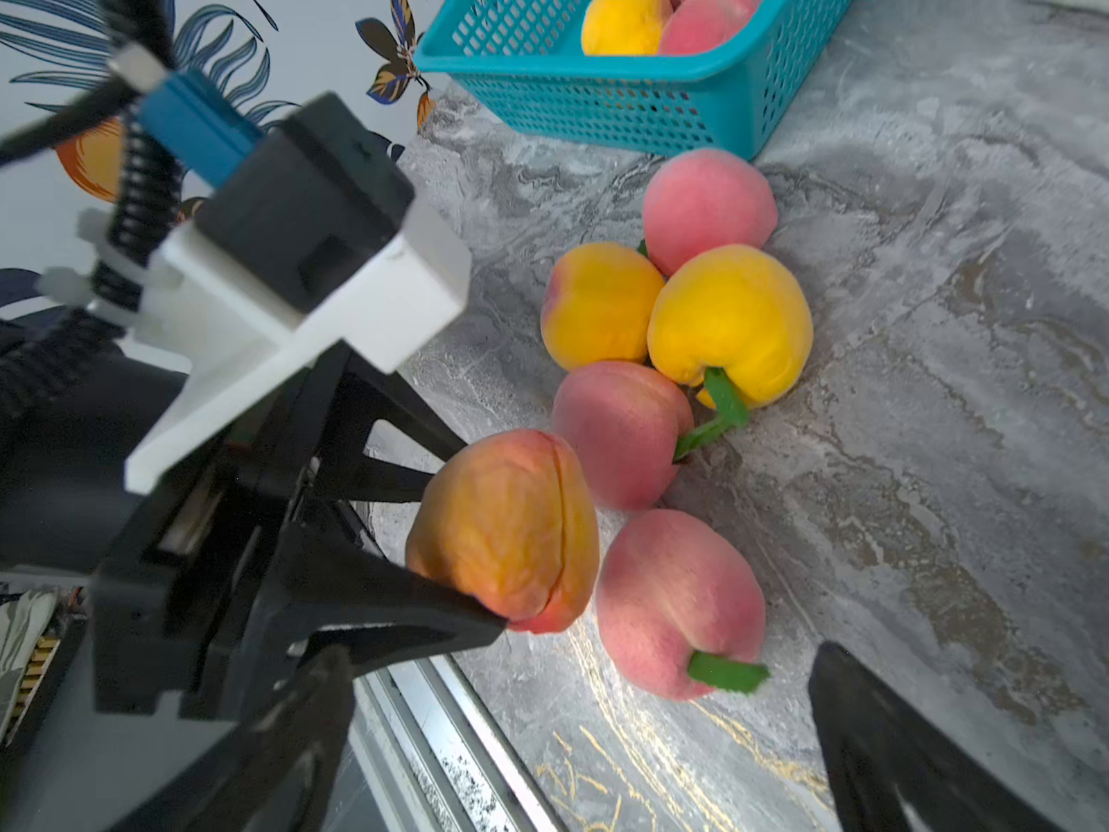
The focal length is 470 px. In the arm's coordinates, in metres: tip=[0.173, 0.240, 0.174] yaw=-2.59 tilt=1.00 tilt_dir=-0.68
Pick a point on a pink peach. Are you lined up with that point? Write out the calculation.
Pink peach: at (677, 598)
Going straight down, the gripper lands at: (706, 665)
Error right in the picture ≈ -0.006 m
Error up in the picture ≈ 0.020 m
Picture right, in the arm's axes = (cos(yaw), sin(yaw)) = (cos(-2.59), sin(-2.59)) = (-0.852, -0.524)
Picture up, in the arm's axes = (-sin(yaw), cos(yaw)) = (0.524, -0.852)
Move = error right × picture right + error up × picture up = -0.006 × (-0.852, -0.524) + 0.020 × (0.524, -0.852) = (0.016, -0.014) m
New position = tip + move = (0.173, 0.240) + (0.016, -0.014) = (0.189, 0.226) m
Distance to move = √(0.016² + (-0.014)²) = 0.021 m
Lined up (within 0.02 m)? 0.021 ≥ 0.02, so no
